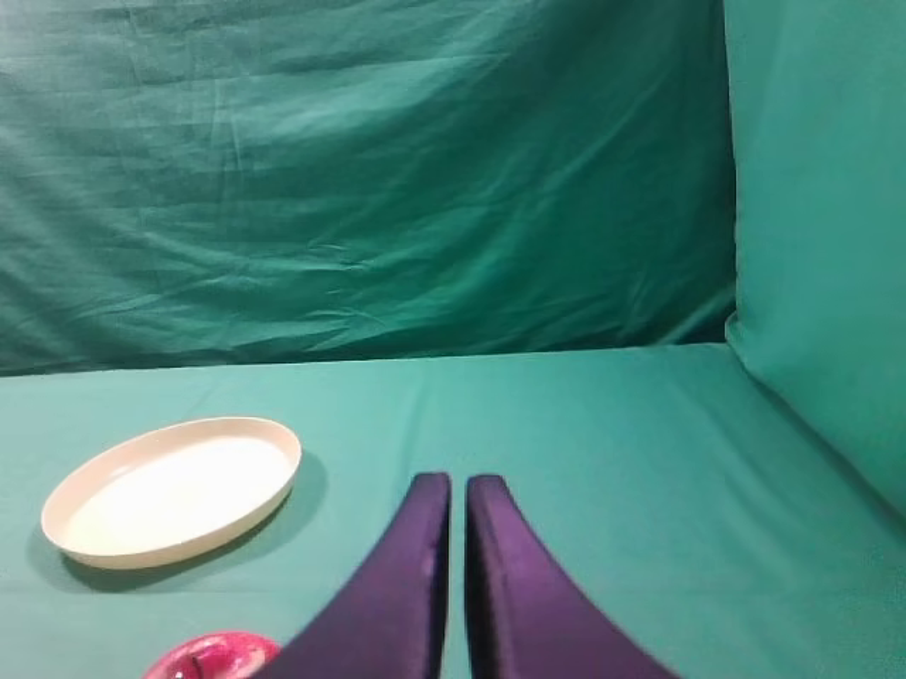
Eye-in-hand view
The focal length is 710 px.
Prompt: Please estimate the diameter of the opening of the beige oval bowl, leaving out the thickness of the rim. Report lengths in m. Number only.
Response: 0.174

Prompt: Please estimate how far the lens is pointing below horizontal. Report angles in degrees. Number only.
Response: 22

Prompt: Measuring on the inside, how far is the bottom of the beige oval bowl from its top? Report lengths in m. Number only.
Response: 0.018

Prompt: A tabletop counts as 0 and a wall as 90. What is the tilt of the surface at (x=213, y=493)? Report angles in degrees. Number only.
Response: 2

